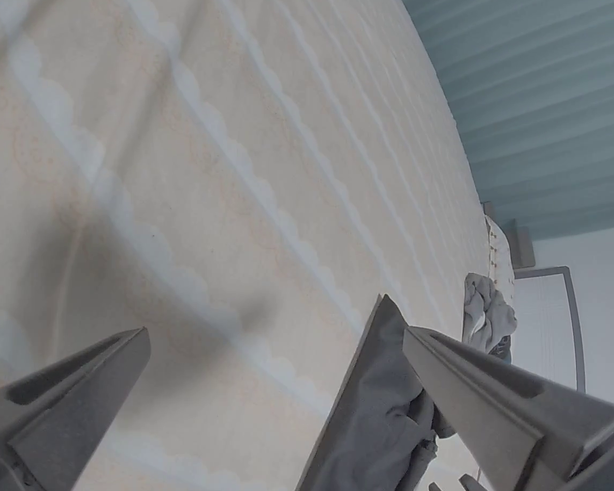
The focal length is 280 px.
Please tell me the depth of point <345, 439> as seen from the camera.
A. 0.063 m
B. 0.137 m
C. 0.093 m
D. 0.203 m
D
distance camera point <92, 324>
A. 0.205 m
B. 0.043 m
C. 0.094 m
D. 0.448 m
C
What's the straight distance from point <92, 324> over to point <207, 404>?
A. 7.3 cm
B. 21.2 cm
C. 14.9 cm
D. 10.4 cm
A
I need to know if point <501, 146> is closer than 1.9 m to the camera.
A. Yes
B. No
A
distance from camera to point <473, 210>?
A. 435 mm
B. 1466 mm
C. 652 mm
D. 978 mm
D
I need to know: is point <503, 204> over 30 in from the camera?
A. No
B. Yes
B
